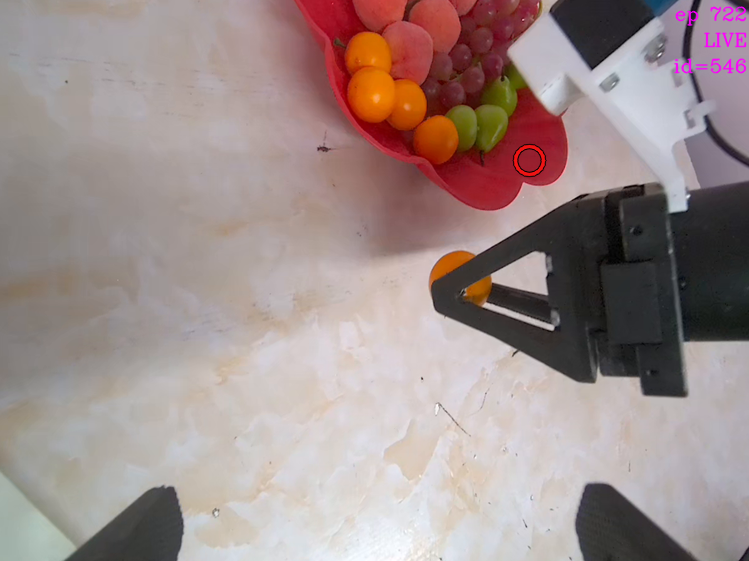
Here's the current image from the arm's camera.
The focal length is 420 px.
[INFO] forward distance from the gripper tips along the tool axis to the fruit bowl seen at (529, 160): 271 mm
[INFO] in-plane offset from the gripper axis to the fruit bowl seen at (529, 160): 126 mm right, 12 mm up
